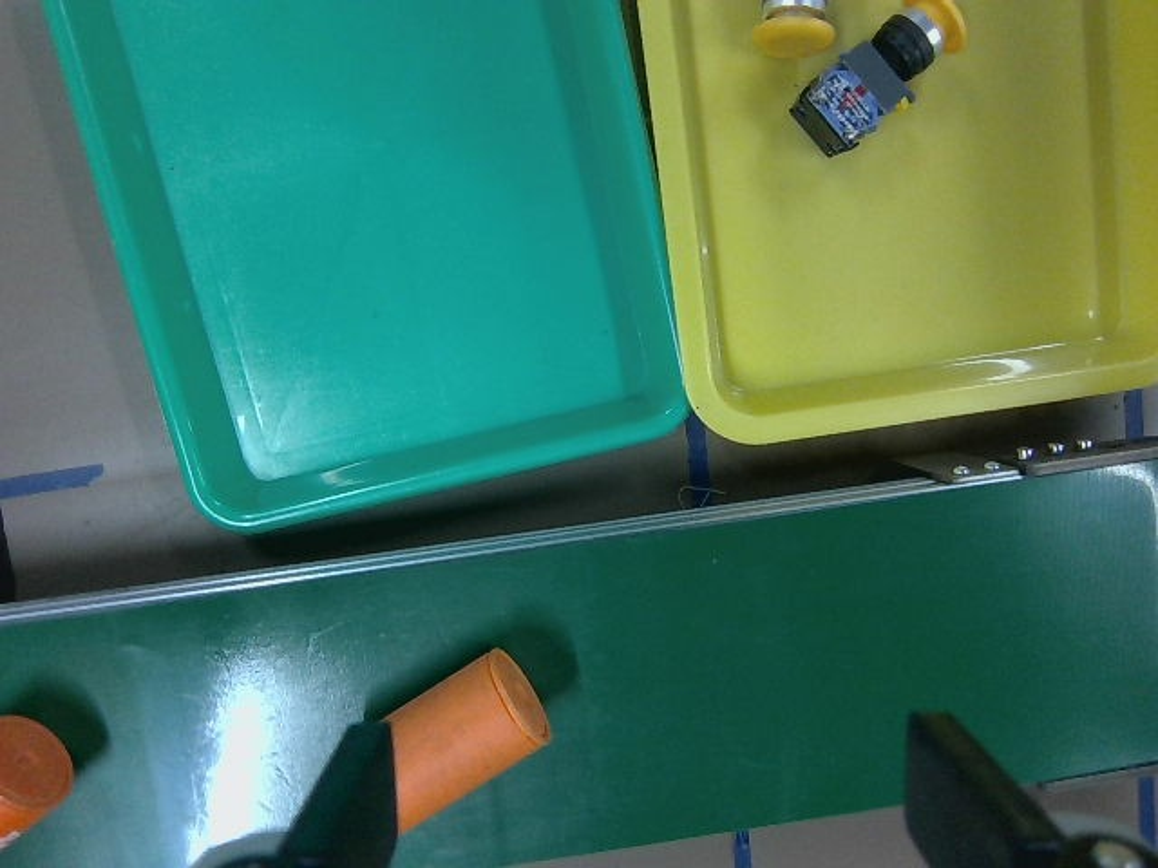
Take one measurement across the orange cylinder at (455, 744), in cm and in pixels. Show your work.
Actual size ~ 4.5 cm
Edge pixels: (423, 693), (480, 783)
Apparent size = sqrt((480 - 423)**2 + (783 - 693)**2) = 107 px
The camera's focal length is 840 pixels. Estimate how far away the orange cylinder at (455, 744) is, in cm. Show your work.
Depth = focal length * actual size / apparent size = 840 * 4.5 / 107 = 35.3 cm
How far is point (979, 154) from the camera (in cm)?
42.2
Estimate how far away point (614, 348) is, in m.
0.43
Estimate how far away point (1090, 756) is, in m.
0.40
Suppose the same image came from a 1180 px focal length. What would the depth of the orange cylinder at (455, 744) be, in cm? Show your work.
Depth = focal length * actual size / apparent size = 1180 * 4.5 / 107 = 49.6 cm
